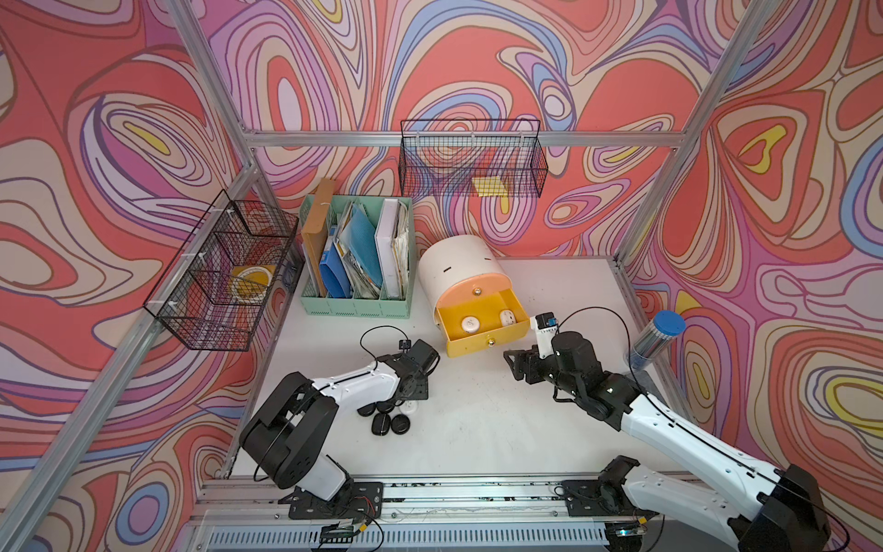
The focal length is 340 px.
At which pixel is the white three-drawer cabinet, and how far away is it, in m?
(444, 261), 0.926 m
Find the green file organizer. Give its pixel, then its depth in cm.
(403, 308), 101.7 cm
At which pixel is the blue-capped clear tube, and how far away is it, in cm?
(664, 326), 81.1 cm
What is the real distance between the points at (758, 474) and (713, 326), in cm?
51.2
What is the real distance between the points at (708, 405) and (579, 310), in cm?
49.7
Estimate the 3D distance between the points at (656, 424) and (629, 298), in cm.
73.0
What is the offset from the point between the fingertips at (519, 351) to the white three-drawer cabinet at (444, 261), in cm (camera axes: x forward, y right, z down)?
11.7, -18.1, -22.4
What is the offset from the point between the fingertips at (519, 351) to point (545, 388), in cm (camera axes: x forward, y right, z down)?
-10.3, 3.1, 6.0
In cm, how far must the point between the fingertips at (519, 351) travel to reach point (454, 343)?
15.7
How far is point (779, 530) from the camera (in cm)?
38.2
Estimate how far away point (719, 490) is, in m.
0.450
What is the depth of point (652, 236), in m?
1.089
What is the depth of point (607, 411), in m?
0.558
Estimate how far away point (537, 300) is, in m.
1.120
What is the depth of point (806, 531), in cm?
42.3
